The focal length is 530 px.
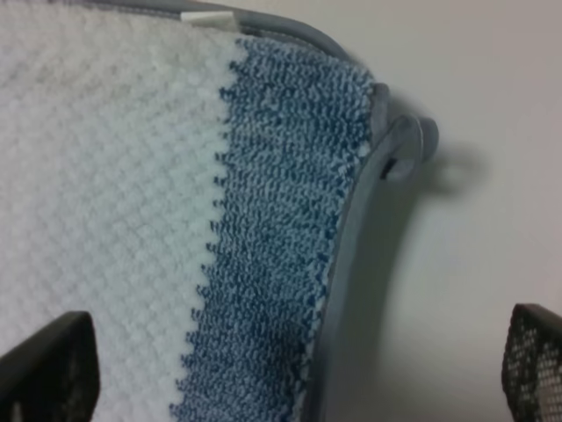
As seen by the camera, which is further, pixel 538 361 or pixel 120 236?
pixel 120 236

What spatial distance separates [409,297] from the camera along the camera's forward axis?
0.216 metres

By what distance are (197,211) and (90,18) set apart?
2.89 inches

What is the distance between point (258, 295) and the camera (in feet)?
0.607

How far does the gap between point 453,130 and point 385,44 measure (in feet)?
0.141

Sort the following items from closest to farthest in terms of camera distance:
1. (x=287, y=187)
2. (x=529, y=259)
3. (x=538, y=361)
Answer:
1. (x=538, y=361)
2. (x=287, y=187)
3. (x=529, y=259)

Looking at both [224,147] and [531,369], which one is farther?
[224,147]

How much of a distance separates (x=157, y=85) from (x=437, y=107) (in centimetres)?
10.7

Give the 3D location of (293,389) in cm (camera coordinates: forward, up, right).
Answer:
(18.1, -5.9, 0.4)

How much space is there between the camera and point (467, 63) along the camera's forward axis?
8.22 inches

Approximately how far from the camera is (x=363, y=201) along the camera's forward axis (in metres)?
0.175

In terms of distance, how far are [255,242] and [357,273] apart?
0.053 m

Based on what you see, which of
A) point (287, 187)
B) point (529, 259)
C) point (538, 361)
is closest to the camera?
point (538, 361)

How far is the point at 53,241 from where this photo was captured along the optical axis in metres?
0.195

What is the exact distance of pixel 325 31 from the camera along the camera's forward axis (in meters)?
0.212

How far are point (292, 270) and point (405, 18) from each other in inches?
4.25

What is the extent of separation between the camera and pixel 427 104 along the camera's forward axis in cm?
21.1

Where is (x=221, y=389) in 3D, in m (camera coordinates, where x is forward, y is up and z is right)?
(0.186, -0.061, -0.021)

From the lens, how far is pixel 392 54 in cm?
21.1

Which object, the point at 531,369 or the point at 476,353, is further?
the point at 476,353

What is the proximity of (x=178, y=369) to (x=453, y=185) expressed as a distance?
125 mm

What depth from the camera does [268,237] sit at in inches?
7.21

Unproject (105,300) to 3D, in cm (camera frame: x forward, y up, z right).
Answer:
(19.4, -3.1, -6.4)
